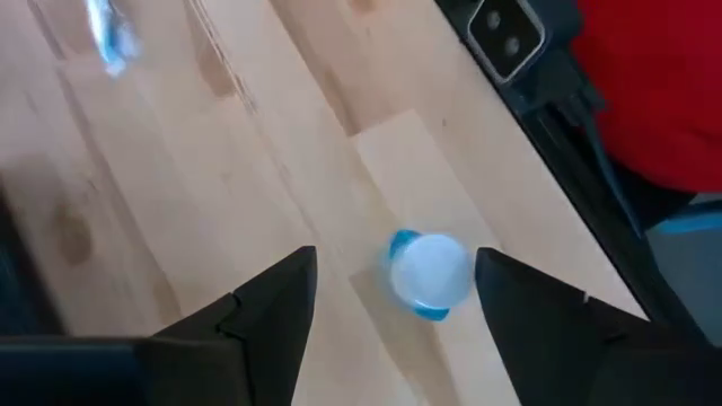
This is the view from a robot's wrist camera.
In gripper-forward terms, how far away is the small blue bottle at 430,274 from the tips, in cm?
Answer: approx. 0.9 cm
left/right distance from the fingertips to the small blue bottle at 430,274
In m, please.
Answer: right by 0.012 m
